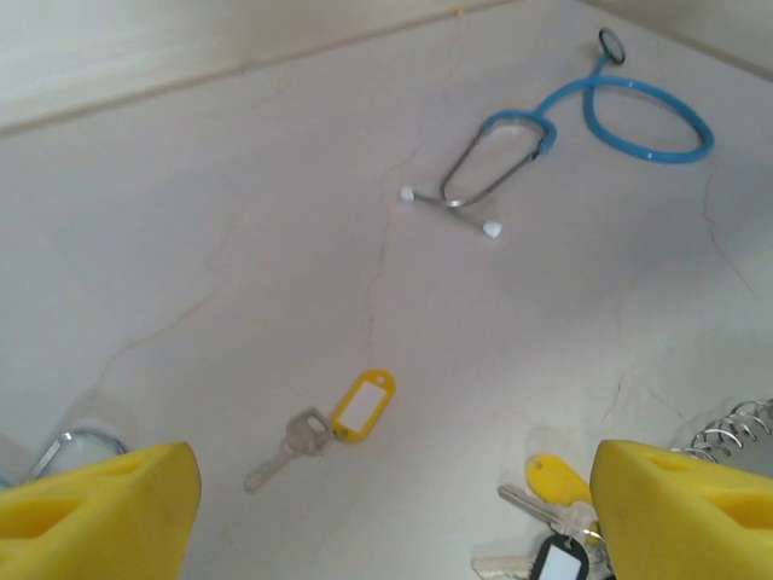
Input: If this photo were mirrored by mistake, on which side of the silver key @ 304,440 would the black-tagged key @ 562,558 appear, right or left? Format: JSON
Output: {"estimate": "left"}
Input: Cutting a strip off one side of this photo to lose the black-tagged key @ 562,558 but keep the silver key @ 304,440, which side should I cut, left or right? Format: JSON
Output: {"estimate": "right"}
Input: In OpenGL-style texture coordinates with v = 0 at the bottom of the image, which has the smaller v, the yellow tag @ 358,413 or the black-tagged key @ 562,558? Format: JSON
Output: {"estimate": "the black-tagged key"}
